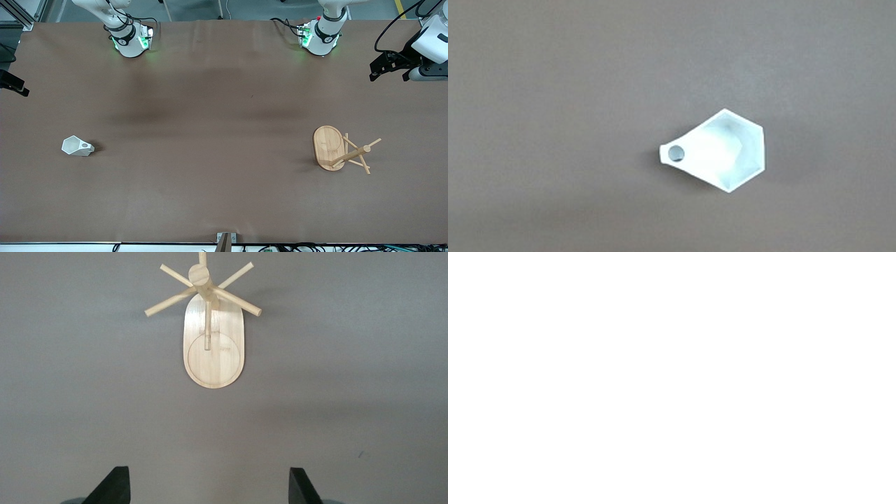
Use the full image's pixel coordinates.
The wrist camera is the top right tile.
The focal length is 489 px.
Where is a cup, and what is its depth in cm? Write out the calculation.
Position in the image: (716, 152)
Opposite edges: (687, 133), (764, 168)
Size in pixels = sqrt((764 - 687)^2 + (168 - 133)^2) = 85 px
Actual size ≈ 9.6 cm
Depth = focal length * actual size / size in pixels = 489 * 9.6 / 85 = 55.2 cm
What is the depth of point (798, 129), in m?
0.60
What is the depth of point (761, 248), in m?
0.62
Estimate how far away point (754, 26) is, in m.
0.58
